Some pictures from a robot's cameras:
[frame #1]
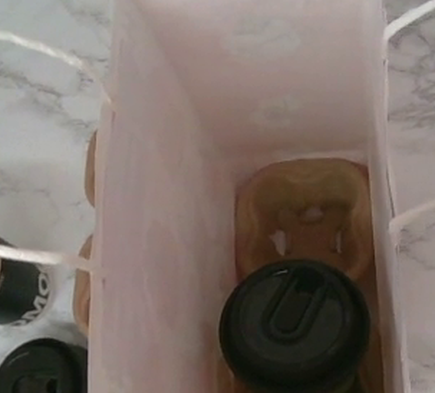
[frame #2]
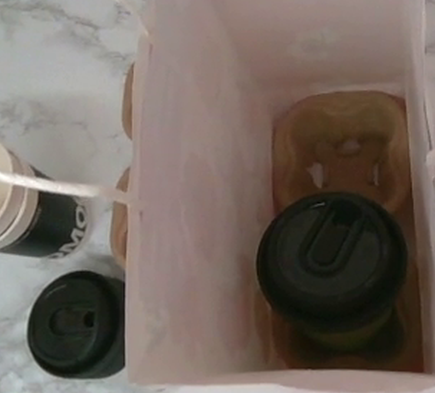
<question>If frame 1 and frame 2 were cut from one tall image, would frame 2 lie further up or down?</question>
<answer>Down.</answer>
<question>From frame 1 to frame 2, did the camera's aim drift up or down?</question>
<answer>Down.</answer>
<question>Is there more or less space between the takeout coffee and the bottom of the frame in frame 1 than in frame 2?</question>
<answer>Less.</answer>
